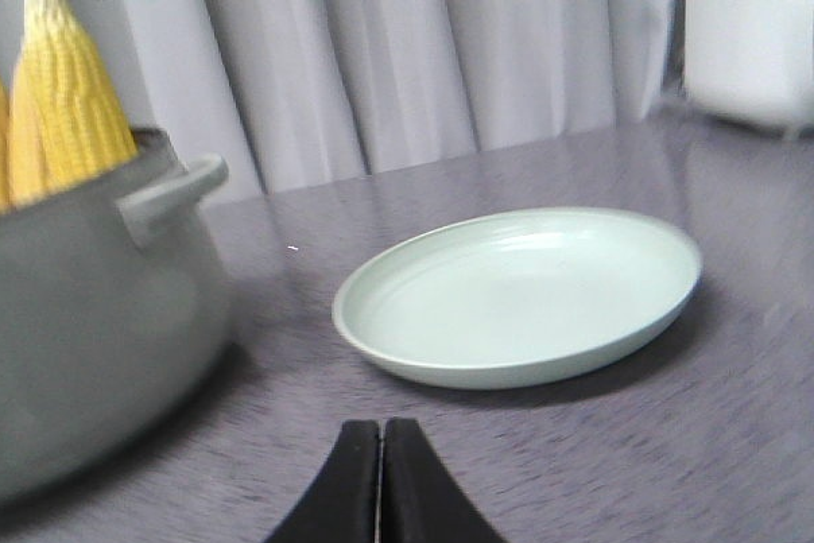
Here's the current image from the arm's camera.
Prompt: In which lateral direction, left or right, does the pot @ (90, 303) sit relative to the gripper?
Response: Left

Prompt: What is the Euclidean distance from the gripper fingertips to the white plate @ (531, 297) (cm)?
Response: 28.8 centimetres

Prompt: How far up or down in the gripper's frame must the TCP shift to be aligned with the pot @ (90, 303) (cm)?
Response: Down: 3.9 centimetres

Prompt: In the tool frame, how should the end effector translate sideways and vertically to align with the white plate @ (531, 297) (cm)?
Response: Right: 9.1 centimetres, then down: 6.7 centimetres

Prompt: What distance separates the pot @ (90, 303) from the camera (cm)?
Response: 30.5 centimetres

